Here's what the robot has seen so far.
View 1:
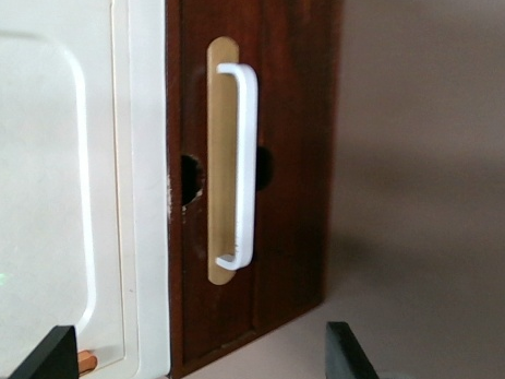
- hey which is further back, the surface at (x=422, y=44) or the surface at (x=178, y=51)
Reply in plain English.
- The surface at (x=422, y=44) is farther.
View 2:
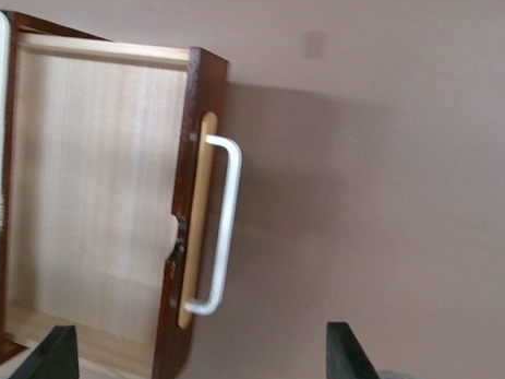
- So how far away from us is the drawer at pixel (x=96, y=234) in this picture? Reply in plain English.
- That's 441 mm.
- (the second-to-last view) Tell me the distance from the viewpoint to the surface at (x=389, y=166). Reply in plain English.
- 414 mm or so.
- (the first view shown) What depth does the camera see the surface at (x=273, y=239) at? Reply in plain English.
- About 418 mm.
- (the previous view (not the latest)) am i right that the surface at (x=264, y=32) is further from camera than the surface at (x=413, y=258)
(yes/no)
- No
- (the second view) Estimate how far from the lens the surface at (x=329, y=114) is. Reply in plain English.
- It's about 485 mm away.
